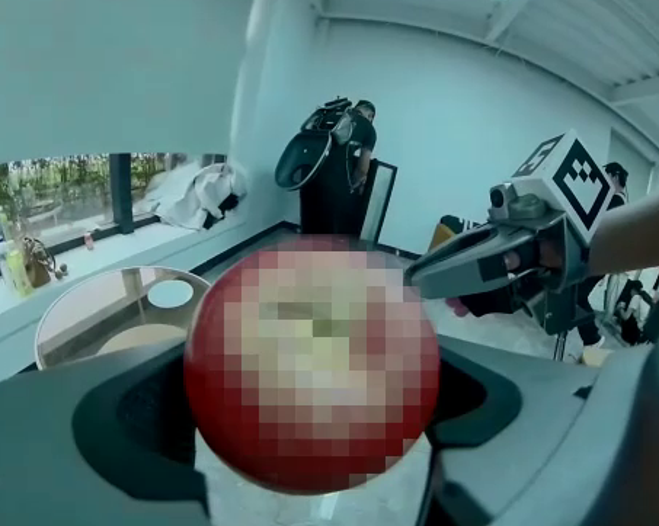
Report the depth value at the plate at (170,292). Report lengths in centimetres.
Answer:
~71.1cm
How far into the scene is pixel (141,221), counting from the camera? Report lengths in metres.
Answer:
~1.229m
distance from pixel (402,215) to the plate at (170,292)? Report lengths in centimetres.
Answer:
~267.0cm
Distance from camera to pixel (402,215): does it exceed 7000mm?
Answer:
no
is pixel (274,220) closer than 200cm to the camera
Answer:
no
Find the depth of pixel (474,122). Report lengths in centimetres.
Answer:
~214.3cm
